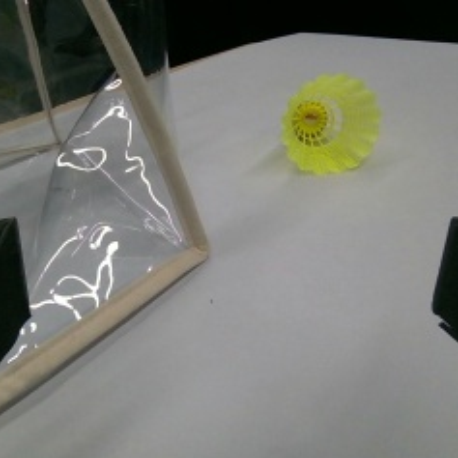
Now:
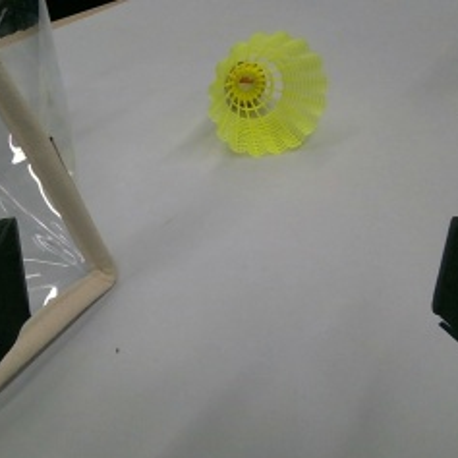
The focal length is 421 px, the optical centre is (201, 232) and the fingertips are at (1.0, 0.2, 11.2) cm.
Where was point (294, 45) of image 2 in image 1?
[352, 84]
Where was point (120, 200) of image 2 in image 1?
[210, 201]
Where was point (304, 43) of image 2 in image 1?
[360, 82]
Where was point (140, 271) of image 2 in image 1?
[225, 252]
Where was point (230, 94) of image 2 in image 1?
[297, 127]
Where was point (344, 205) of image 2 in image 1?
[395, 212]
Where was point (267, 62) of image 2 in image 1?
[329, 100]
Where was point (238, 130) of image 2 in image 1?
[304, 154]
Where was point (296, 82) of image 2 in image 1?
[353, 115]
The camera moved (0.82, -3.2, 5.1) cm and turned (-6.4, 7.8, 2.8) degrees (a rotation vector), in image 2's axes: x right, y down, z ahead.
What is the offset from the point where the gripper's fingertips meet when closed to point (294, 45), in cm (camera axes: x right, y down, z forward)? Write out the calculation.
Match in image 1: (352, 84)
Lens distortion: small
With the camera's turn undone = (352, 84) rotated by (6.4, -7.8, -2.8) degrees = (287, 30)
Parallax in y = 30 - 45 = -15 px
Pixels from centre = 30 - 232 = -202 px
Depth = (focal length * move down - pixels from centre * move ahead) / parallax = (421 * (-3.2) - (-202) * 5.1) / (-15) = (-1347.2 - (-1030.2)) / (-15) = -317 / (-15) = 21.1 cm
Right of the camera = (x - centre x) * depth / focal length = (294 - 201) * 21.1 / 421 = 4.7 cm
Down from the camera = (y - centre y) * depth / focal length = (45 - 232) * 21.1 / 421 = -9.4 cm
From the fingertips = (right, down, depth) - fingertips = (4.7, -9.4, 21.1) - (1.0, 0.2, 11.2) = (3.7, -9.6, 9.9) cm
Would closing now pinch that exact spot? no
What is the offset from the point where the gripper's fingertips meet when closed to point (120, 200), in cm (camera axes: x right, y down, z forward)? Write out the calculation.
Match in image 1: (210, 201)
Lens distortion: small
With the camera's turn undone = (210, 201) rotated by (6.4, -7.8, -2.8) degrees = (149, 154)
Parallax in y = 154 - 200 = -46 px
Pixels from centre = 154 - 232 = -78 px
Depth = (focal length * move down - pixels from centre * move ahead) / parallax = (421 * (-3.2) - (-78) * 5.1) / (-46) = (-1347.2 - (-397.8)) / (-46) = -949.4 / (-46) = 20.6 cm
Right of the camera = (x - centre x) * depth / focal length = (120 - 201) * 20.6 / 421 = -4.0 cm
Down from the camera = (y - centre y) * depth / focal length = (200 - 232) * 20.6 / 421 = -1.6 cm
From the fingertips = (right, down, depth) - fingertips = (-4.0, -1.6, 20.6) - (1.0, 0.2, 11.2) = (-5.0, -1.8, 9.4) cm
Would closing now pinch that exact spot? no
